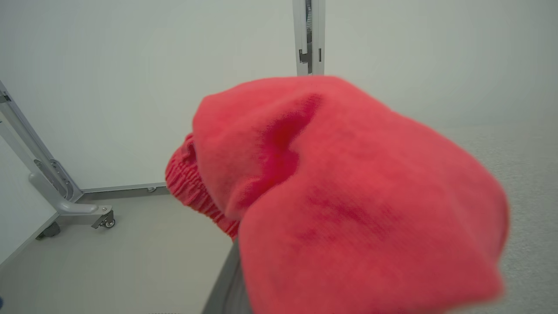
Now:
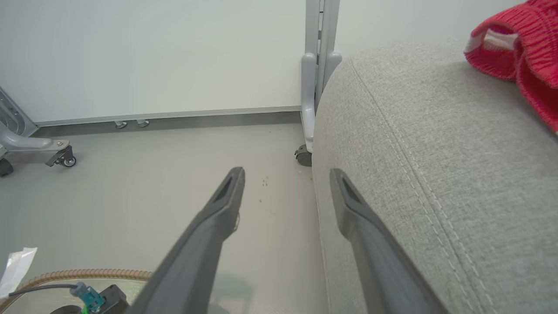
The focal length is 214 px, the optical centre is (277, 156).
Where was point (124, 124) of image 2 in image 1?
[154, 188]
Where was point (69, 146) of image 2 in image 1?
[111, 211]
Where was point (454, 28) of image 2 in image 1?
[414, 108]
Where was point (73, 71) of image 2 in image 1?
[120, 151]
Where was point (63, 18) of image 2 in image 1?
[120, 116]
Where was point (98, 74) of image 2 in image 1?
[140, 153]
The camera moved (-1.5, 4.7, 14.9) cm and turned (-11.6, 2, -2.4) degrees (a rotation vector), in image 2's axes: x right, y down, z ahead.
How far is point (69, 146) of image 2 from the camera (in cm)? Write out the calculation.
In image 1: (111, 211)
Lens distortion: too large to triangulate
Depth ≈ 63.0 cm
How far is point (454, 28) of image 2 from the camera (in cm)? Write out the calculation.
In image 1: (414, 108)
Lens distortion: too large to triangulate
Depth ≈ 52.4 cm
